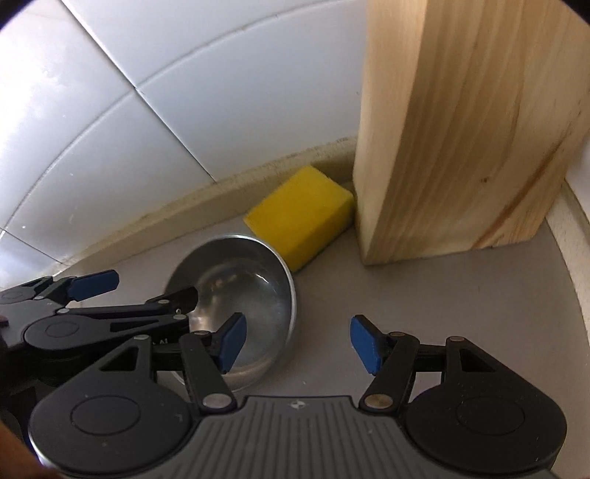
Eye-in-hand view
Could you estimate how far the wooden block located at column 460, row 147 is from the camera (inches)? 3.7 in from the camera.
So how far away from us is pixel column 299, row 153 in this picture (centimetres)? Depth: 23.1 cm.
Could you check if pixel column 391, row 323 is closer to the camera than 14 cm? No
